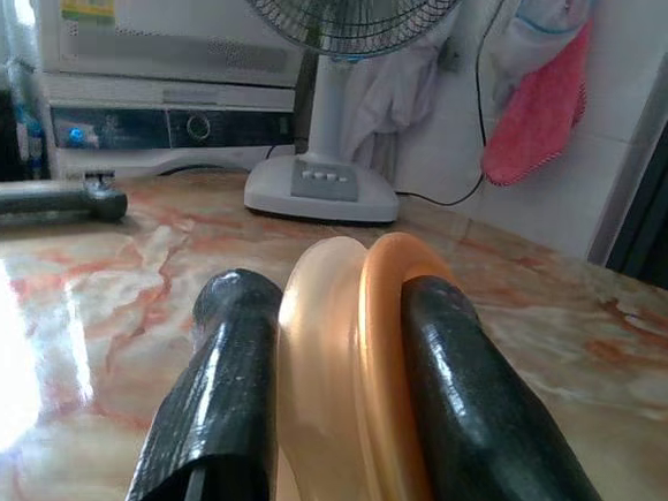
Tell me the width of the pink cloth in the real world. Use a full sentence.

The physical width of the pink cloth comes out to 10.8 centimetres.

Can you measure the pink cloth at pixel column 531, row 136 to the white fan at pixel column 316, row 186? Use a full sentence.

Measured in 3D, the distance from the pink cloth at pixel column 531, row 136 to the white fan at pixel column 316, row 186 is 38.8 centimetres.

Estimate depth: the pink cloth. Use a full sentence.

The camera is separated from the pink cloth by 77.5 centimetres.

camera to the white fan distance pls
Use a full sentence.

The depth of the white fan is 67.7 centimetres.

